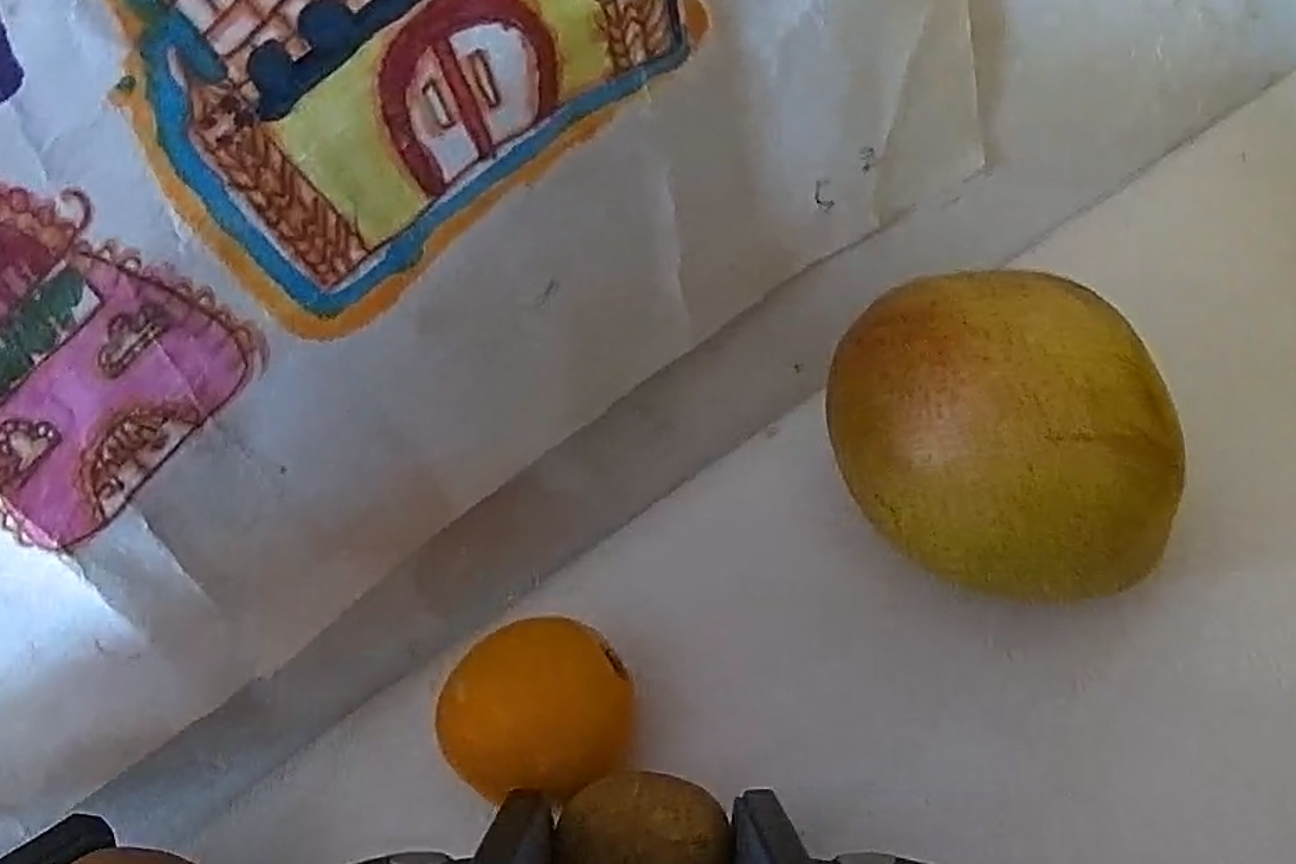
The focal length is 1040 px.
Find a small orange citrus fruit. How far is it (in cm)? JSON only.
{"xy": [541, 707], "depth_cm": 16.2}
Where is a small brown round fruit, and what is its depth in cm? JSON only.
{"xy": [641, 845], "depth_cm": 13.1}
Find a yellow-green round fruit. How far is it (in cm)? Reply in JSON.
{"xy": [1003, 425], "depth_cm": 14.1}
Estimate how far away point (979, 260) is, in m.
0.209
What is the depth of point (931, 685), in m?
0.171
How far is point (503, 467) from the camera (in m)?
0.180
